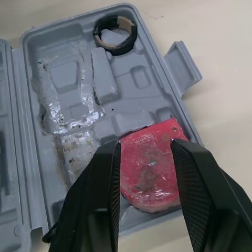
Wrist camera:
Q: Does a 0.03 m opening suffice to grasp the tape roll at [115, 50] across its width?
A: Nope.
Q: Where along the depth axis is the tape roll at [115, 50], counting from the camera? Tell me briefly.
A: About 0.194 m.
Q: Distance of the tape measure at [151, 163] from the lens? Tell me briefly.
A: That's 0.145 m.
